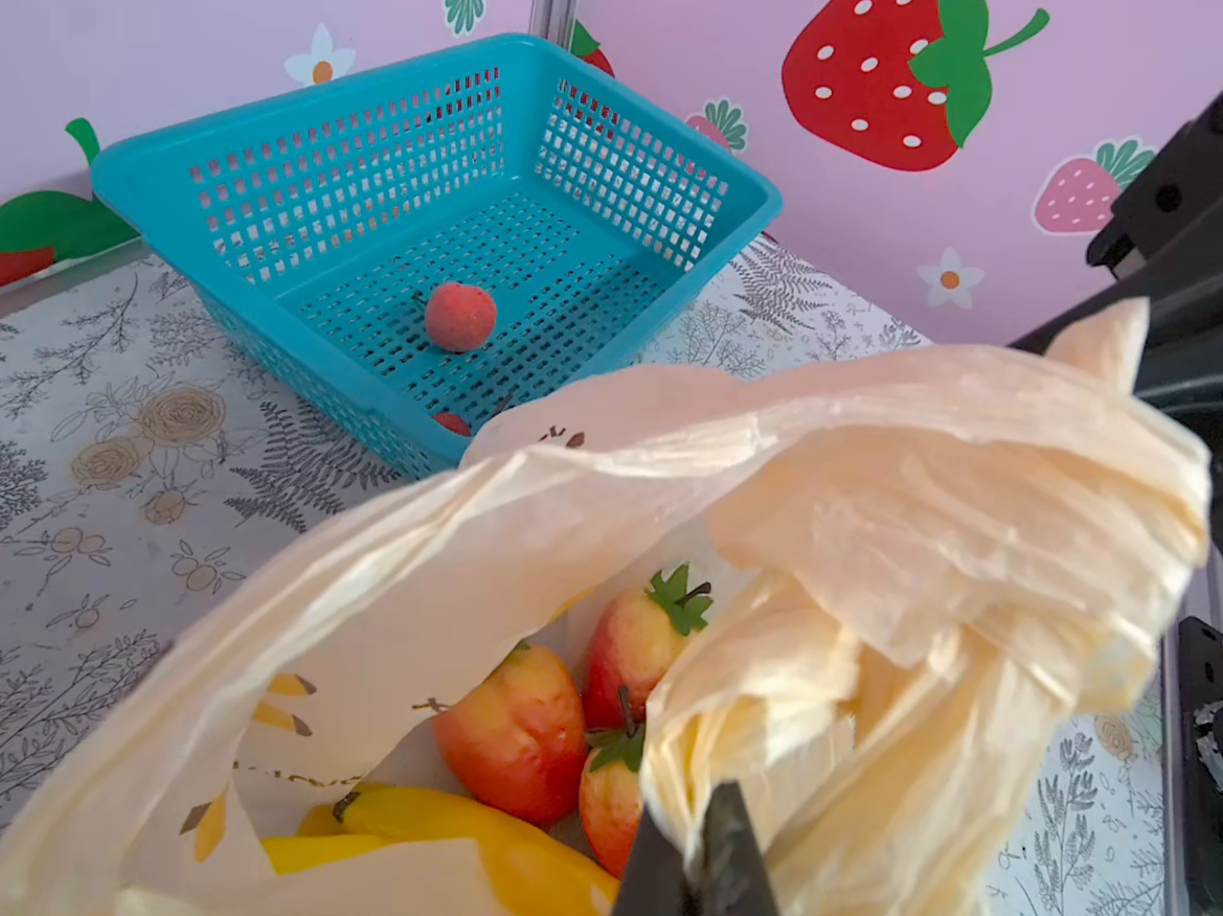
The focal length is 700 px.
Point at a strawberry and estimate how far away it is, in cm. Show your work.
Pixel: (883, 69)
Edges: (828, 3), (985, 110)
Span in pixels = sqrt((985 - 828)^2 + (110 - 3)^2) = 190 px
Actual span: about 16.5 cm
Distance from the camera = focal length * actual span / span in pixels = 700 * 16.5 / 190 = 60.8 cm
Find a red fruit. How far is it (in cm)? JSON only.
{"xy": [513, 731], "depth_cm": 27.7}
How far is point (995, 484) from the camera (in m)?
0.09
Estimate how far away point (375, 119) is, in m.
0.48
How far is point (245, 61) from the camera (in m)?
0.49
